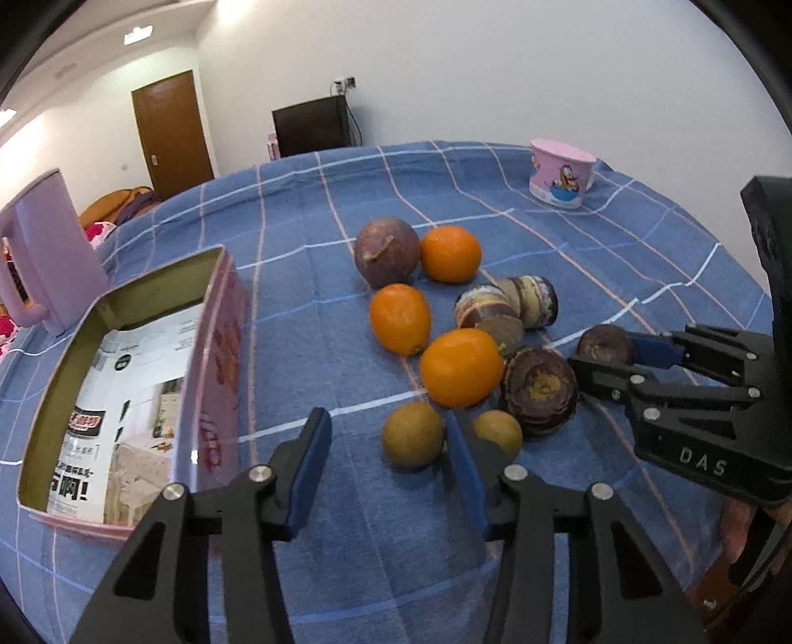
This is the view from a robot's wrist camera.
Quick check: width of the big orange at (x=463, y=363)?

3.7 centimetres.

Which is further into the scene, the big orange at (x=463, y=363) or the pink tin at (x=562, y=168)?

The pink tin.

How wide does the small yellow-brown round fruit at (x=414, y=432) measure?

2.5 centimetres.

